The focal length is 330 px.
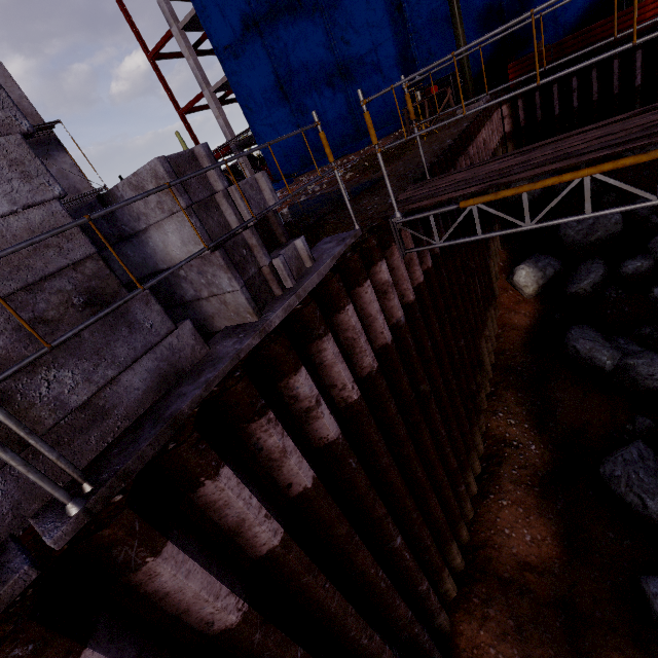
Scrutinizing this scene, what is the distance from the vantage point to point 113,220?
2.95 m

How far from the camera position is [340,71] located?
61.2 feet

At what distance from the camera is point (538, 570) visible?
20.0 ft

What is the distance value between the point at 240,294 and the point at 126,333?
931 millimetres

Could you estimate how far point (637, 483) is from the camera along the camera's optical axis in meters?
5.66

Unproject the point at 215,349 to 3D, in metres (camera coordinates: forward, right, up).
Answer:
(2.92, -1.01, -0.18)

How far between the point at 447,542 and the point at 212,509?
5.10m

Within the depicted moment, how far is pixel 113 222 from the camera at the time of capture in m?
2.97

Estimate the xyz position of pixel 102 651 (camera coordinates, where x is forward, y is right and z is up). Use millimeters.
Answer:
(1627, -1121, -1594)

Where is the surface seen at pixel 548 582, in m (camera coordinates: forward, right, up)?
(5.91, 3.95, -4.56)

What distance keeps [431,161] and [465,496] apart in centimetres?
661

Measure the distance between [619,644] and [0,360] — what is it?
8574 millimetres

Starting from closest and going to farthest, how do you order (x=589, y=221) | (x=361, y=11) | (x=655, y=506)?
(x=655, y=506), (x=589, y=221), (x=361, y=11)

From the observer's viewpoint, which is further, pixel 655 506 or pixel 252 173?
pixel 252 173

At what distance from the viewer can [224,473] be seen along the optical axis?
221 cm

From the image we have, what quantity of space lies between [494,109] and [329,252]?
1084 centimetres

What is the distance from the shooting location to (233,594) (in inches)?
87.6

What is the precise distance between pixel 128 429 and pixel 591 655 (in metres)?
7.55

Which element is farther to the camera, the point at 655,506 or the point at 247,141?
the point at 247,141

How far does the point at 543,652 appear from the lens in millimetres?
5188

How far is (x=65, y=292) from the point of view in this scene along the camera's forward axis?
2.14 m

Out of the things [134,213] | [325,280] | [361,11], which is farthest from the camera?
[361,11]

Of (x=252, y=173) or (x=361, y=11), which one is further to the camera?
(x=252, y=173)
